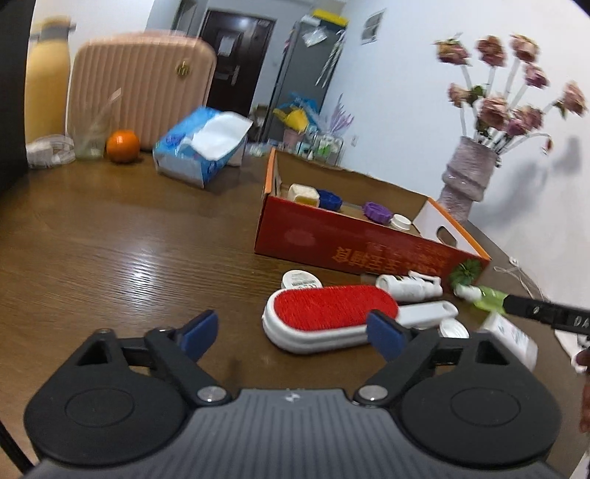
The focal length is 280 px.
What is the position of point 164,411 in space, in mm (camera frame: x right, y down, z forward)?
(-29, 37, 49)

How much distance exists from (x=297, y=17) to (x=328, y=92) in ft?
7.340

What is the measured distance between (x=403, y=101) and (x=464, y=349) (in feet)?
5.279

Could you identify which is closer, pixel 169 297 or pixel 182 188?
pixel 169 297

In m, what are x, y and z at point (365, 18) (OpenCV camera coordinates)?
(0.662, -2.112, 1.844)

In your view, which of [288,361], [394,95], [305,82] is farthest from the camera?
[305,82]

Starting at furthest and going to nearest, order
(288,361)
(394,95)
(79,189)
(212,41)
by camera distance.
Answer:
(212,41), (394,95), (79,189), (288,361)

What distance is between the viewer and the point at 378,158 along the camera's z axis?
1.536 metres

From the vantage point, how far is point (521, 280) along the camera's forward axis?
0.503 m

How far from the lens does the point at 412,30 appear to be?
1197mm

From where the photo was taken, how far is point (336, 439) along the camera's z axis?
4.4 centimetres

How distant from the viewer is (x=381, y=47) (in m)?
1.572

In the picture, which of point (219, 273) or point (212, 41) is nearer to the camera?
point (219, 273)

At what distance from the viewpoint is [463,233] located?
1.283ft

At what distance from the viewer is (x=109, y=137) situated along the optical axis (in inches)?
15.78

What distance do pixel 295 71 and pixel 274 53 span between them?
69.88 inches

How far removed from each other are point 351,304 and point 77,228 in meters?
0.298

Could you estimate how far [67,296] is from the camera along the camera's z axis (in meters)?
0.168

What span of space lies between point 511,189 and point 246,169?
78.0 cm

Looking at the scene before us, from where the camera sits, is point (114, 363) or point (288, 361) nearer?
point (114, 363)

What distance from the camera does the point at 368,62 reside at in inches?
70.04

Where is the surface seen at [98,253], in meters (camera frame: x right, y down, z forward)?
(-0.192, 0.007, 0.221)

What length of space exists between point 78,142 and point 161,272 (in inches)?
14.47
